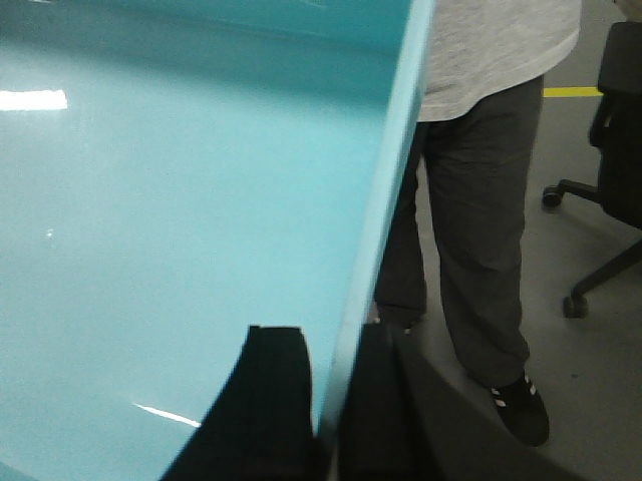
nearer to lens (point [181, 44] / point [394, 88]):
point [394, 88]
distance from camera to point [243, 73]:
220 mm
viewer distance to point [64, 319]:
221 mm
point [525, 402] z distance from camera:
1140 mm
